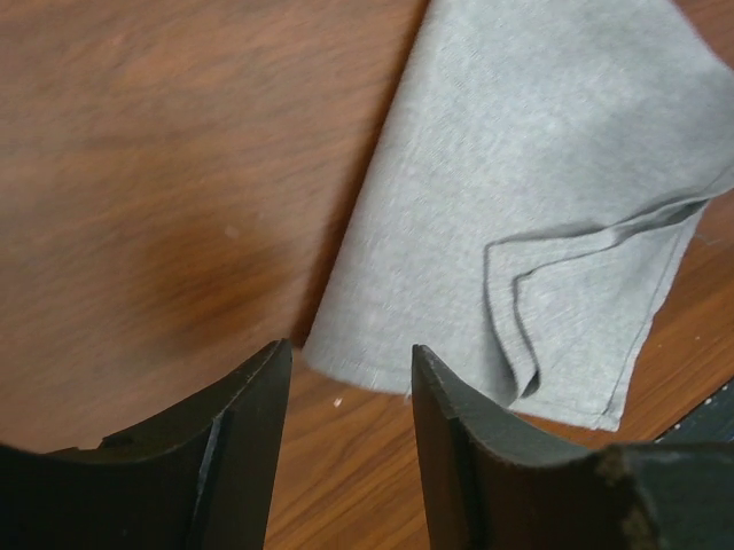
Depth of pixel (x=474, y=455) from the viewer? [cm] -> Estimated at 6.5 cm.
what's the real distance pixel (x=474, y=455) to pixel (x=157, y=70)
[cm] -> It comes to 17.1 cm.
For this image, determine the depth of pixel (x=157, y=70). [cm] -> Roughly 16.4 cm from the viewpoint.
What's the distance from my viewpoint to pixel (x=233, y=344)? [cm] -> 20.2 cm from the camera.
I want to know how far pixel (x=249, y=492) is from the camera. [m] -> About 0.098 m from the camera.
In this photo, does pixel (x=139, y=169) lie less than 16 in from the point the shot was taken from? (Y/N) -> Y.
